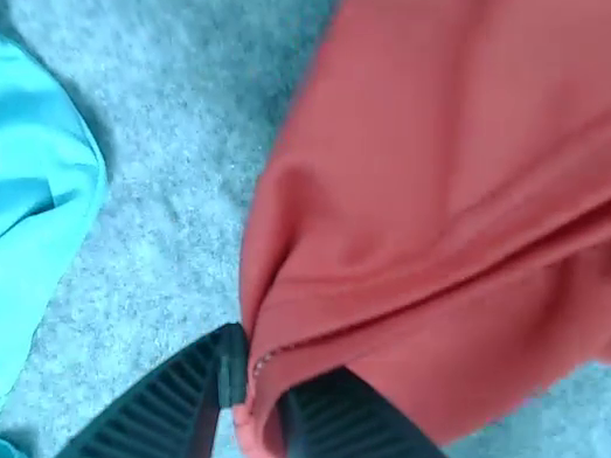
Note to self: check how much farther the spot at (530,418) is from the camera than the spot at (436,60).
(1) 160 mm
(2) 306 mm
(3) 83 mm
(4) 43 mm
3
Could you check which is nearer to the camera, the spot at (233,365) or the spot at (25,414)?
(1) the spot at (233,365)
(2) the spot at (25,414)
1
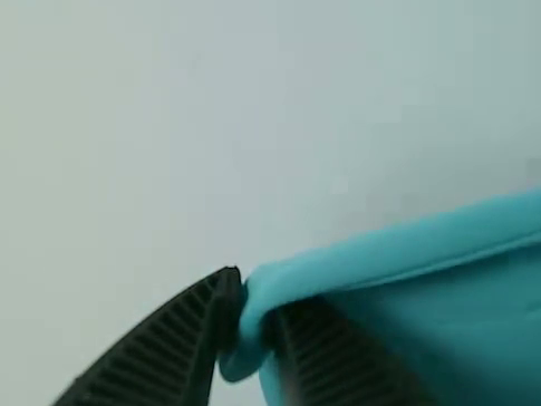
Could you check which is nearer to the camera, the spot at (144,393) or the spot at (373,146)?
(1) the spot at (373,146)
(2) the spot at (144,393)
2
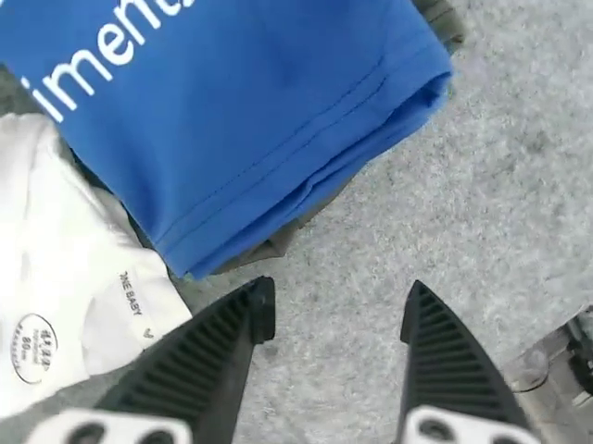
Could you check which is nearer to the camera, the folded blue shirt near (233,111) or the spot at (22,237)?
(1) the spot at (22,237)
(2) the folded blue shirt near (233,111)
2
